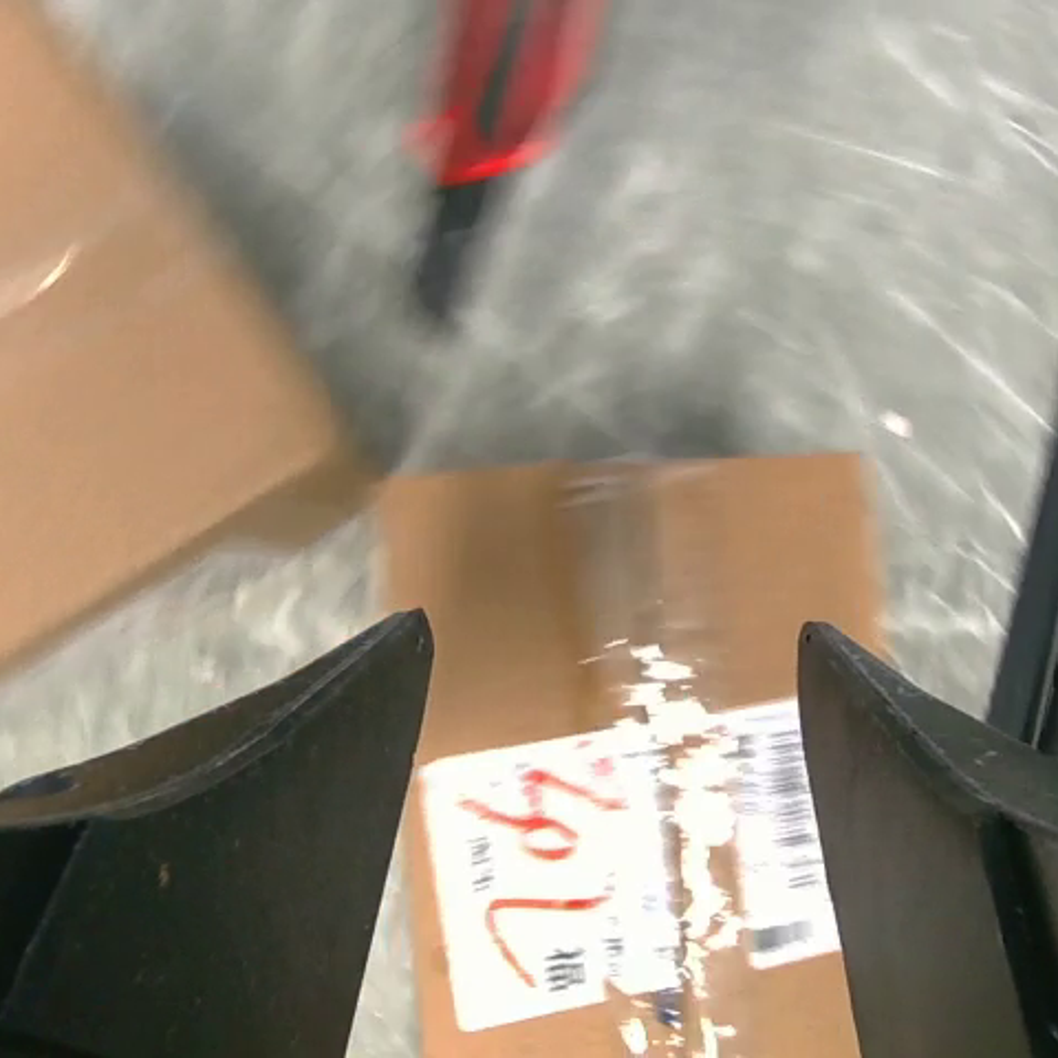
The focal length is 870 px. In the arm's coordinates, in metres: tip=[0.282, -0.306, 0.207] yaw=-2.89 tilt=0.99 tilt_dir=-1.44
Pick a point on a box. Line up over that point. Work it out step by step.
Box: pixel (135, 417)
Going straight down, the gripper lands at: (565, 630)
Error right in the image ≈ -0.113 m
Error up in the image ≈ 0.053 m
Image right, in the arm's axes = (cos(yaw), sin(yaw)) = (cos(-2.89), sin(-2.89)) = (-0.969, -0.249)
Image up, in the arm's axes = (-sin(yaw), cos(yaw)) = (0.249, -0.969)
Move = error right × image right + error up × image up = -0.113 × (-0.969, -0.249) + 0.053 × (0.249, -0.969) = (0.123, -0.023) m
Goal = tip + move = (0.282, -0.306) + (0.123, -0.023) = (0.405, -0.329) m
Length of the move = √(0.123² + (-0.023)²) = 0.125 m
Already lined up (within 0.02 m)? 0.125 ≥ 0.02, so no
